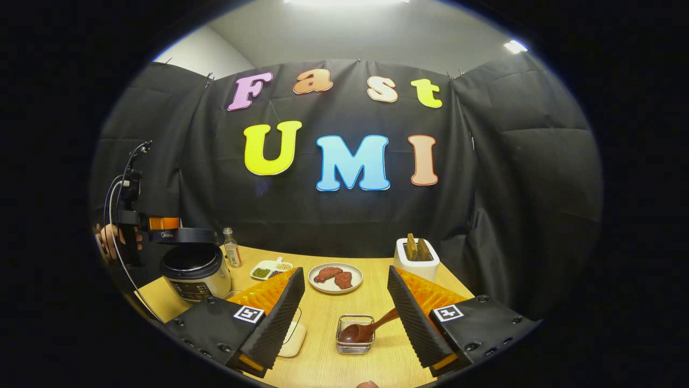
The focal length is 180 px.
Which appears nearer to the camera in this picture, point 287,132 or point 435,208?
point 287,132

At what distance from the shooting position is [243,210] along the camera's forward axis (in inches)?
32.46

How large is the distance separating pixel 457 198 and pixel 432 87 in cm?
85.0

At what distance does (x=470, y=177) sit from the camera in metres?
0.788

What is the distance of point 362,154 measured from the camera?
0.837 meters

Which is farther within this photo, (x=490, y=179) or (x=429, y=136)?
(x=429, y=136)

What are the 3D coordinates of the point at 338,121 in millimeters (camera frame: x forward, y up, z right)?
(828, 450, -35)

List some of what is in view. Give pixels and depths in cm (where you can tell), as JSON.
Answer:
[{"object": "toaster", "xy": [416, 258]}, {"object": "bottle", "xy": [232, 248], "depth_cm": 57.0}, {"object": "cooker", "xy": [195, 272]}, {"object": "plate", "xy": [335, 277], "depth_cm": 57.2}, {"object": "holder", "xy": [354, 347]}]

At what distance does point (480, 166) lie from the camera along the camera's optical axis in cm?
73.1

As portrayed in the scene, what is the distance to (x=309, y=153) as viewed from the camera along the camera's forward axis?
83.3 cm

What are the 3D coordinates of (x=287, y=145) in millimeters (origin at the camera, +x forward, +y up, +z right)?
(805, 298, -296)

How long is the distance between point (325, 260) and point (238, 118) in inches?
39.99

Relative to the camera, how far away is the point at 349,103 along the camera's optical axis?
2.703ft

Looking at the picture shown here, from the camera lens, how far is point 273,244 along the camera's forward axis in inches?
33.80

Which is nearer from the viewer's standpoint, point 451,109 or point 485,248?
point 485,248

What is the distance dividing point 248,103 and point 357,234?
1.092m

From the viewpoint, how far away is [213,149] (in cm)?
77.3

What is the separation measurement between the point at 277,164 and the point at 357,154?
0.409 m
